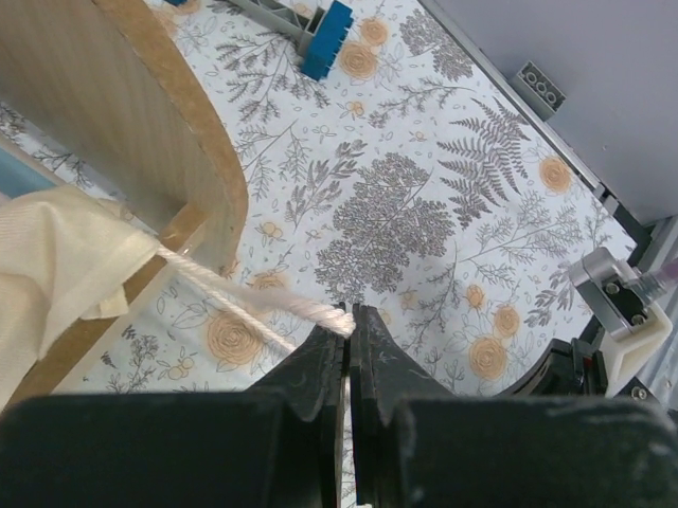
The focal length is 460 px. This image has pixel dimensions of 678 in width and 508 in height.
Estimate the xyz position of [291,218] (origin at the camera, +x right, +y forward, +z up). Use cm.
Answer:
(-3.8, 37.9, 2.9)

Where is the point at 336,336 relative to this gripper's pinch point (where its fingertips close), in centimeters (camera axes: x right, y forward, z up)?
(-0.6, -3.9, 0.1)

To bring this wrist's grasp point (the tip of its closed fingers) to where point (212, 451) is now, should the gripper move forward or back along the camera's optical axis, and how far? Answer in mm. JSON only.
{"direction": "back", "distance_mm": 118}

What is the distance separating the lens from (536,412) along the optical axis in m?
0.032

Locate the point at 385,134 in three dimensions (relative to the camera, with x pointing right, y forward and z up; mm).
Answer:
(44, 425, 111)

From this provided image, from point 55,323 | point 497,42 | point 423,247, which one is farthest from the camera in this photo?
point 497,42

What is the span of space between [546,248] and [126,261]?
15.40 inches

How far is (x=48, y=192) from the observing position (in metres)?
0.186

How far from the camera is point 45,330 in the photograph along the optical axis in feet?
0.628

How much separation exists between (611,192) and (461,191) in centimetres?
22.1

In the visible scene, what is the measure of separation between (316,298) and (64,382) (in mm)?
194

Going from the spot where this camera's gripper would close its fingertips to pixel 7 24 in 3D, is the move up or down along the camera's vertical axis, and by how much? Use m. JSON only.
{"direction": "up", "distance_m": 0.114}

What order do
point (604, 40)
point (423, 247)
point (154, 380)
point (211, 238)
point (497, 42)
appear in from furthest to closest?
point (497, 42), point (604, 40), point (423, 247), point (154, 380), point (211, 238)

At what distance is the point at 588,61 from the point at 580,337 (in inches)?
11.49

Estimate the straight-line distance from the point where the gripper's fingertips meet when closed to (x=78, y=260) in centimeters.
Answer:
11.4

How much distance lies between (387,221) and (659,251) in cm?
33.4

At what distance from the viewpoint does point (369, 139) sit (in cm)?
41.9

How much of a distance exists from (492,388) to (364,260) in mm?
160

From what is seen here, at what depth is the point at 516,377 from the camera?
404mm

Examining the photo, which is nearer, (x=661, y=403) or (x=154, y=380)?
(x=154, y=380)

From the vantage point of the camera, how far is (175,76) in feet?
0.493

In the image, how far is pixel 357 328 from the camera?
0.116 m

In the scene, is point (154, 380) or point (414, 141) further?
point (414, 141)

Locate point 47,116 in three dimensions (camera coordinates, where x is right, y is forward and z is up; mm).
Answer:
(-173, 277, 81)

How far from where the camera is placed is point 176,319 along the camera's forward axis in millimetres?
336

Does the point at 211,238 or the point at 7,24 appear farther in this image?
the point at 211,238

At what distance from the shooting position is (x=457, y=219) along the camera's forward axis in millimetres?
425
